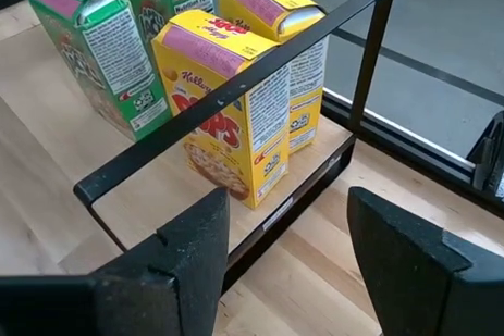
### Keeping the gripper fixed, which way in the image must the yellow cereal box at pixel [205, 48] be moved to line up with it: left or right?
right

### Which way — left or right — should the gripper slide to line up with the green cereal box at pixel [84, 13]?
left

### Would the fingertips overshoot the level of the green cereal box at pixel [84, 13] were the gripper moved 3 inches forward along its axis? Write 1 for yes and 0 for no.
0

### Which vertical image direction should the gripper follow to line up with the green cereal box at pixel [84, 13]?
up

### Should the gripper be moved down or up in the picture so that it moves toward the yellow cereal box at pixel [205, 48]?
up

